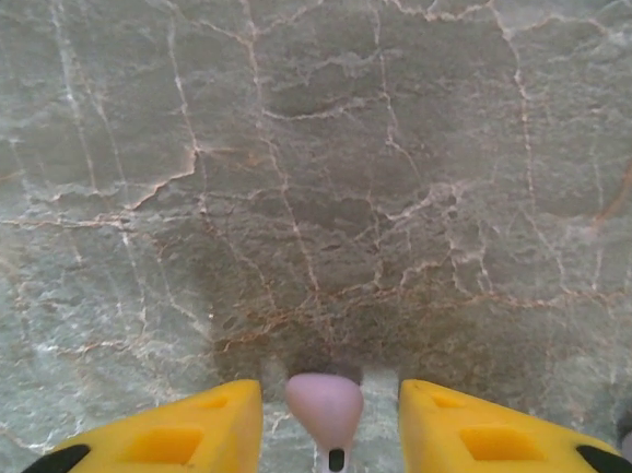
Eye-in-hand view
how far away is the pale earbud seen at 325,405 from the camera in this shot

about 0.085 m

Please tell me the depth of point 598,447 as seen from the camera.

about 0.061 m

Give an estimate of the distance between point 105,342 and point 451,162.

about 0.085 m

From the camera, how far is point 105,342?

about 0.099 m

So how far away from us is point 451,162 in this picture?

about 0.077 m

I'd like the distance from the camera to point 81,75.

about 0.080 m

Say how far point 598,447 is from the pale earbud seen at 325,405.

about 0.047 m

